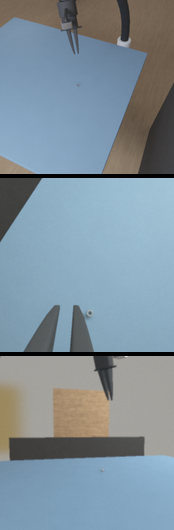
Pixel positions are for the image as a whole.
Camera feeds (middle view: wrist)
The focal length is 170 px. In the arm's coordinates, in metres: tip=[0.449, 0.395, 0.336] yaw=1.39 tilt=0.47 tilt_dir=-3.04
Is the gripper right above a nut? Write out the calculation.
Nut: at (90, 310)
Spot straight below the gripper: (90, 295)
Offset right in the picture: about 0.000 m
Offset up in the picture: about -0.033 m
Picture right, in the arm's axes = (cos(yaw), sin(yaw)) = (cos(1.39), sin(1.39)) = (0.180, 0.984)
Picture up, in the arm's axes = (-sin(yaw), cos(yaw)) = (-0.984, 0.180)
Move = offset right * picture right + offset up * picture up = 0.000 * (0.180, 0.984) + (-0.033) * (-0.984, 0.180) = (0.032, -0.006) m
Goal = tip + move = (0.449, 0.395) + (0.032, -0.006) = (0.481, 0.389) m
Length of the move = sqrt(0.032^2 + (-0.006)^2) = 0.033 m
Lined up (within 0.02 m)? 0.033 >= 0.02, so no
